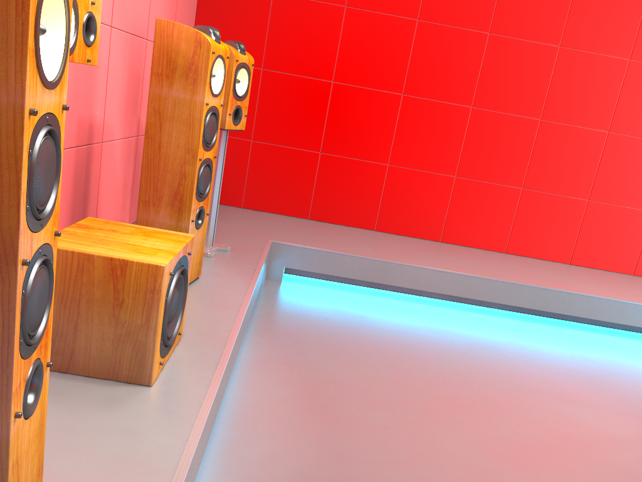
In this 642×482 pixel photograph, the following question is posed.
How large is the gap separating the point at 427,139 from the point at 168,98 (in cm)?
230

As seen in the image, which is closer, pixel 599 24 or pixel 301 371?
pixel 301 371

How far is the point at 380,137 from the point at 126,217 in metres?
1.86

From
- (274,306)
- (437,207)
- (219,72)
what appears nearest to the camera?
(219,72)

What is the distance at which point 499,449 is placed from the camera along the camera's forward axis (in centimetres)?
202

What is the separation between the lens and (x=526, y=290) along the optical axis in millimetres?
3416

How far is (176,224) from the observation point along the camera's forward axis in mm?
2239

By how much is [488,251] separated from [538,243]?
40 cm

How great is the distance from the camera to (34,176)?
804 millimetres

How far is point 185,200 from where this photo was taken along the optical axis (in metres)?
2.21

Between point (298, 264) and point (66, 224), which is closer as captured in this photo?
point (66, 224)

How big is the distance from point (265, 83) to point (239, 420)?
2.62 m

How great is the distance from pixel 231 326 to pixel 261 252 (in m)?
1.04

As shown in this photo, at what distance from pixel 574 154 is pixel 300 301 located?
2334mm

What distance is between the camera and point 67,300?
1.50 metres

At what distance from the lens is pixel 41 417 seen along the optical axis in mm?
1023

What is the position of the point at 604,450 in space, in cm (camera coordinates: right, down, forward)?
(110, 81, 215)

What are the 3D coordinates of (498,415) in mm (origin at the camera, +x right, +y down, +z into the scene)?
(722, 712, 2266)

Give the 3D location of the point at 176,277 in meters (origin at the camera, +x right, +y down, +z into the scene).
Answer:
(-0.42, 0.10, 1.62)

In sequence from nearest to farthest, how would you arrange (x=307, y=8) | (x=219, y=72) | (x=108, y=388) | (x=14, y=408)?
1. (x=14, y=408)
2. (x=108, y=388)
3. (x=219, y=72)
4. (x=307, y=8)

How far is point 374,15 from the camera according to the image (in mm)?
3786

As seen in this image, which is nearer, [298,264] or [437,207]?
[298,264]

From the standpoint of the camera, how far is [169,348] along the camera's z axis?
5.64 ft
